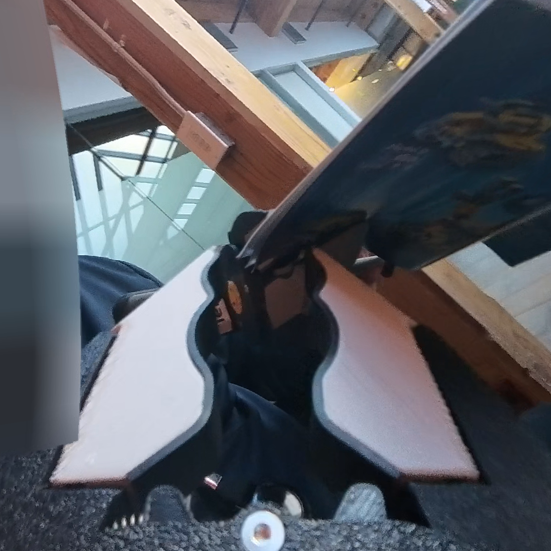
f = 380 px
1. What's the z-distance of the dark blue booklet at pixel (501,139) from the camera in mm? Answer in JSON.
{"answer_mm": 101}
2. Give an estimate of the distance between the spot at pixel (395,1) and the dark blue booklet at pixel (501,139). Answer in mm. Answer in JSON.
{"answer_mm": 5274}
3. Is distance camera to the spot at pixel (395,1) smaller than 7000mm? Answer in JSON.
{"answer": true}
